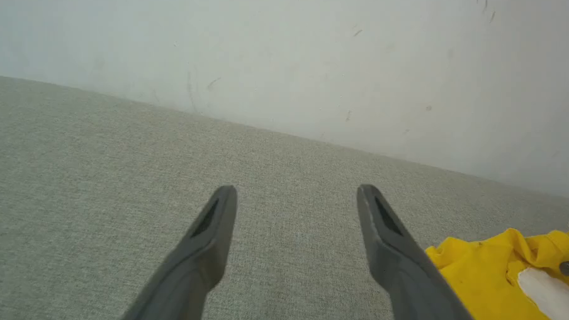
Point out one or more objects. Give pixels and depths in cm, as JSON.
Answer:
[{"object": "garment", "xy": [492, 283], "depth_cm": 19.7}, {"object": "pale wall", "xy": [310, 25], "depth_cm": 43.4}]

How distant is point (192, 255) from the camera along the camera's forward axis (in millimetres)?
77

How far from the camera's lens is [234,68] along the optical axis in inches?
18.84

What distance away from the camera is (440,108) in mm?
485

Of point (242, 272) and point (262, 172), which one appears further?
point (262, 172)

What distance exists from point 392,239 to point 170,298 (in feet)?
0.175

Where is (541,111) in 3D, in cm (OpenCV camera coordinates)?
(42.4, -7.9, 47.2)

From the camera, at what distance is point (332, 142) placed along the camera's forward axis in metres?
0.535

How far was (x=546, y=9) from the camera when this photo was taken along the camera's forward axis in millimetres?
390

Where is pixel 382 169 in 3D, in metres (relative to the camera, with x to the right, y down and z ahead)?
(0.113, 0.012, 0.351)

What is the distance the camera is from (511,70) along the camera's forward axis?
0.440m

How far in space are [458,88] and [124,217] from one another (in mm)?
478

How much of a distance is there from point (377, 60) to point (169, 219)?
371 millimetres

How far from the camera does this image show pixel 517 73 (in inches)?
17.43

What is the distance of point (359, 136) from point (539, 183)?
1.200 ft

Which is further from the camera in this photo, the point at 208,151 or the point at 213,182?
the point at 208,151

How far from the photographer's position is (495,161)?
20.87 inches

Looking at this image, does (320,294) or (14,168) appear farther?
(14,168)
